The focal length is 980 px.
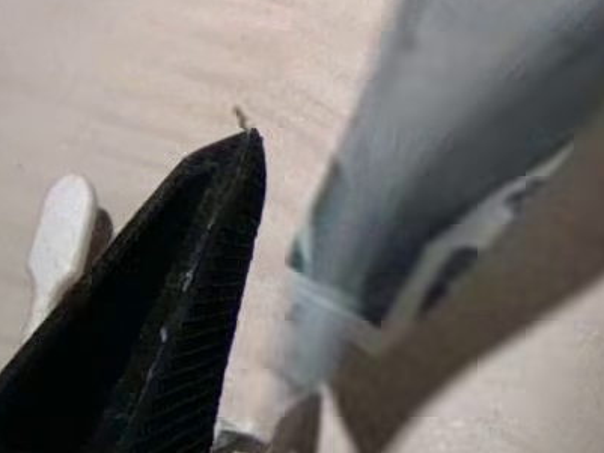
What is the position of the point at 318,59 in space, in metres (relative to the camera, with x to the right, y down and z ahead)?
(0.005, -0.043, 0.258)

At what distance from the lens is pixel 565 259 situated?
0.230 metres

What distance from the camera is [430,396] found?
22.1 centimetres

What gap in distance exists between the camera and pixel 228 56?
26.0 cm

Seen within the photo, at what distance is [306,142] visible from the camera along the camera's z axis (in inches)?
9.78

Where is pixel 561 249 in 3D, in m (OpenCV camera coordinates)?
(0.063, 0.006, 0.231)

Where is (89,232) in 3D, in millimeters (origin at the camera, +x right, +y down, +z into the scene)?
(-45, 1, 227)

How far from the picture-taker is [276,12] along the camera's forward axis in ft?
0.868

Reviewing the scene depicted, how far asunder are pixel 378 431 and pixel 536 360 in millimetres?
39

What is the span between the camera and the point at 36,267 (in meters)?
0.222

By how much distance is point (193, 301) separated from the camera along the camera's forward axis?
0.101 metres

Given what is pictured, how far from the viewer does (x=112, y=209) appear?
0.245 m

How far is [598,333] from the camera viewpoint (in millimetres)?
225
